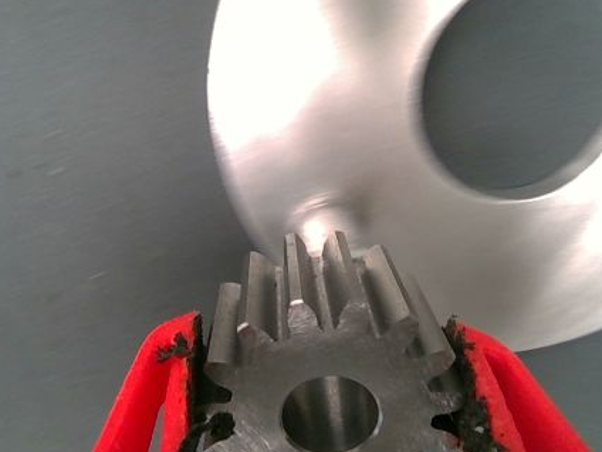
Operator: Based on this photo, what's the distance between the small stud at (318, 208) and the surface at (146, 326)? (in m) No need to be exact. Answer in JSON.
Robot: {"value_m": 0.06}
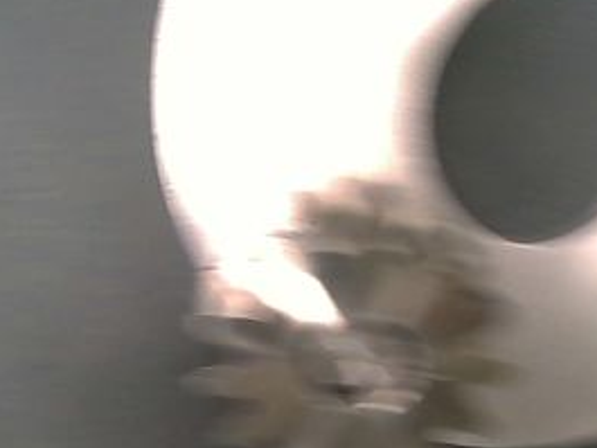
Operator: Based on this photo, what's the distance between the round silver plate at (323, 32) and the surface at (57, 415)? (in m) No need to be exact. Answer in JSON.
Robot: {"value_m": 0.09}
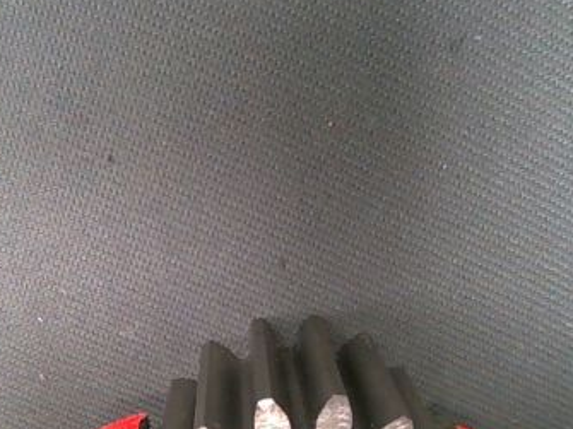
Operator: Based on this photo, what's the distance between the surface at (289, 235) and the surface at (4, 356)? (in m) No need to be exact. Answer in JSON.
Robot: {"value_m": 0.05}
